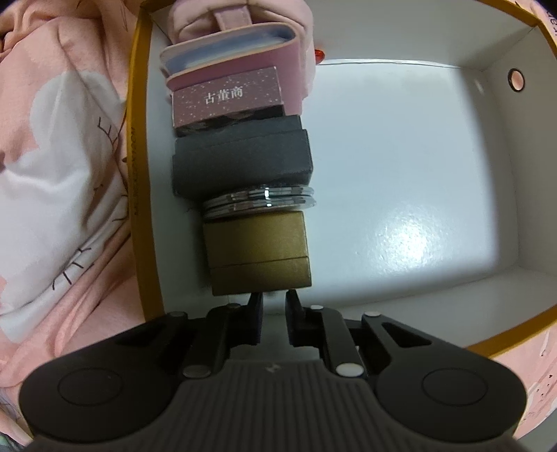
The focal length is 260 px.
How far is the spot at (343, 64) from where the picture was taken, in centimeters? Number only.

19.3

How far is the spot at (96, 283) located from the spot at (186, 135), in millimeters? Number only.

124

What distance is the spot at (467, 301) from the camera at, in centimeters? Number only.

14.8

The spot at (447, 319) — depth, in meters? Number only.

0.132

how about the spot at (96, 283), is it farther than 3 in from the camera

yes

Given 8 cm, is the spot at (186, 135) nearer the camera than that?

no

